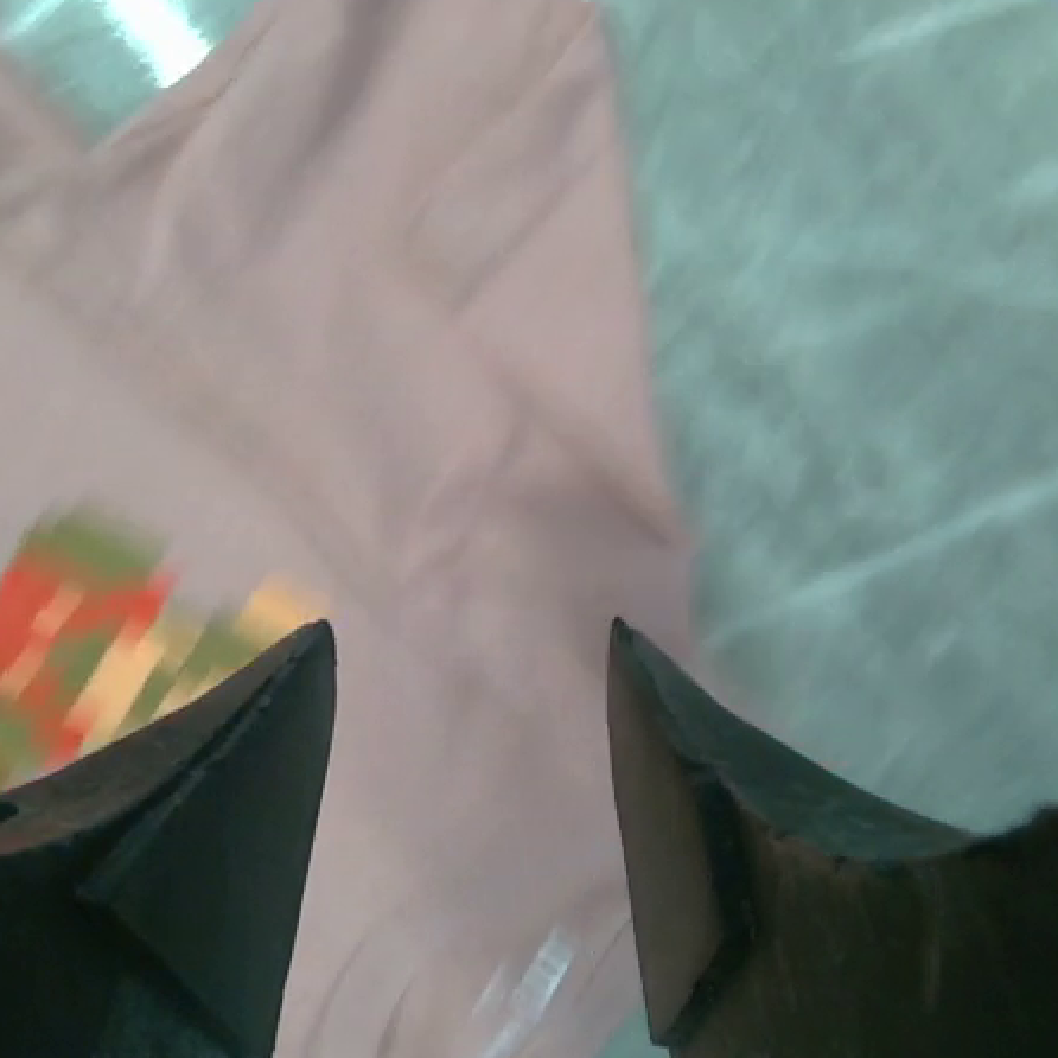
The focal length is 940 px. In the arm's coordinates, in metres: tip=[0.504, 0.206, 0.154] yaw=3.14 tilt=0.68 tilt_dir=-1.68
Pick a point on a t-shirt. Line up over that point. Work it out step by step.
T-shirt: at (88, 416)
Where the gripper would land: (449, 504)
Offset right in the picture ≈ -0.101 m
Offset up in the picture ≈ 0.028 m
Picture right, in the arm's axes = (cos(yaw), sin(yaw)) = (cos(3.14), sin(3.14)) = (-1.000, 0.002)
Picture up, in the arm's axes = (-sin(yaw), cos(yaw)) = (-0.002, -1.000)
Move = offset right × picture right + offset up × picture up = -0.101 × (-1.000, 0.002) + 0.028 × (-0.002, -1.000) = (0.101, -0.028) m
Goal = tip + move = (0.504, 0.206) + (0.101, -0.028) = (0.605, 0.178) m
Distance to move = √(0.101² + (-0.028)²) = 0.105 m
Already lined up (within 0.02 m)? 0.105 ≥ 0.02, so no
